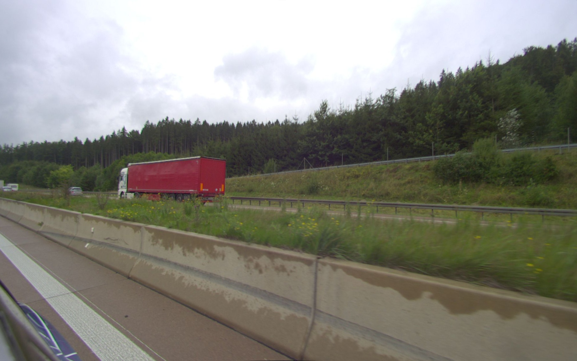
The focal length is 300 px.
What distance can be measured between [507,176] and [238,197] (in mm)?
20558

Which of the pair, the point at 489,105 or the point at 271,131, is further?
the point at 271,131

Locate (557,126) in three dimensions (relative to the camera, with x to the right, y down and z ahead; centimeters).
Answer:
(3429, -649, 3764)

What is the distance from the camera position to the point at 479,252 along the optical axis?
201 cm

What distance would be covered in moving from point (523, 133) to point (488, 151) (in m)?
13.3

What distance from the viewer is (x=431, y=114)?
3602 centimetres

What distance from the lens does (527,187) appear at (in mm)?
21404

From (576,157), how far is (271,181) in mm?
28284

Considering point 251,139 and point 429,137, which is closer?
point 429,137

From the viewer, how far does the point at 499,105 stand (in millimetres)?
34206

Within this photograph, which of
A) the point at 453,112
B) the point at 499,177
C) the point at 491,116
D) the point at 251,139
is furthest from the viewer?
the point at 251,139

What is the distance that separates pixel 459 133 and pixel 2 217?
40.4 meters

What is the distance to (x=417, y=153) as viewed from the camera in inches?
1466

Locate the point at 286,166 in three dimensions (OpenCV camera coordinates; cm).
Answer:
(44, -197, 4848)

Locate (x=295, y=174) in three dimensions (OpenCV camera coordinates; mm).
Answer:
(1472, -600, 37996)

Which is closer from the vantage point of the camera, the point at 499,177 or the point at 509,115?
the point at 499,177

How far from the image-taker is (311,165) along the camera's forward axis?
44584mm

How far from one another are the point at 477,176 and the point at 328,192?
12.8 m

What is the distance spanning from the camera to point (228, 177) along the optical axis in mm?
23478

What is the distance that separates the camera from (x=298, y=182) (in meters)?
34.8

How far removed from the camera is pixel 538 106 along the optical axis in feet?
112

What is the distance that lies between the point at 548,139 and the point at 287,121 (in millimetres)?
34546

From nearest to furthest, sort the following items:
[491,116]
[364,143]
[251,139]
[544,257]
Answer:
[544,257] < [491,116] < [364,143] < [251,139]
